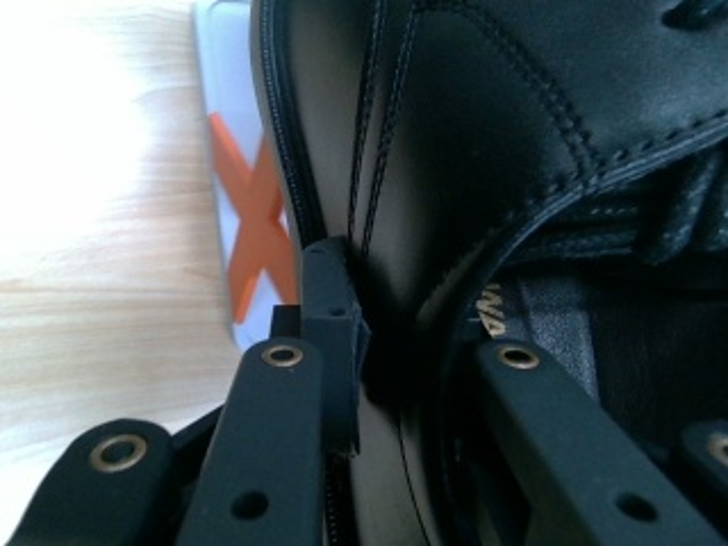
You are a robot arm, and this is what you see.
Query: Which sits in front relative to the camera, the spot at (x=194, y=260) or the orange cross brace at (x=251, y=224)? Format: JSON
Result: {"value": "orange cross brace at (x=251, y=224)"}
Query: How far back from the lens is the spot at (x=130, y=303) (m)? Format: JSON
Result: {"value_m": 0.319}
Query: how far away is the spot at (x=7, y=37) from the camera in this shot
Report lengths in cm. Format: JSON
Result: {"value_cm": 27.2}
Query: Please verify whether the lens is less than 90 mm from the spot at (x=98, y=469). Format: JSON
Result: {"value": true}
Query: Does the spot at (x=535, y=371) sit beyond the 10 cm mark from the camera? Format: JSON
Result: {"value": false}
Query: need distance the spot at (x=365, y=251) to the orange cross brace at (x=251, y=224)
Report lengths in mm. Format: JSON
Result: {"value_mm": 186}
